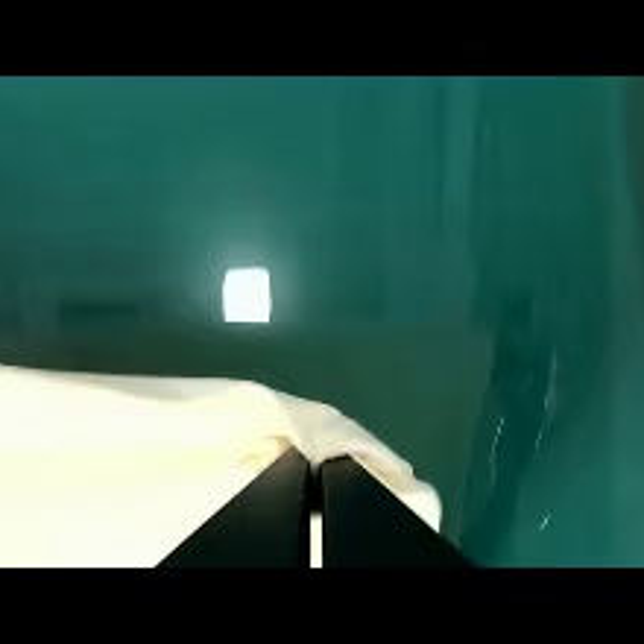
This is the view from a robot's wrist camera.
viewer distance to pixel (291, 466)	6 in
pixel (273, 490) depth	5 in
distance camera to pixel (338, 466)	6 in
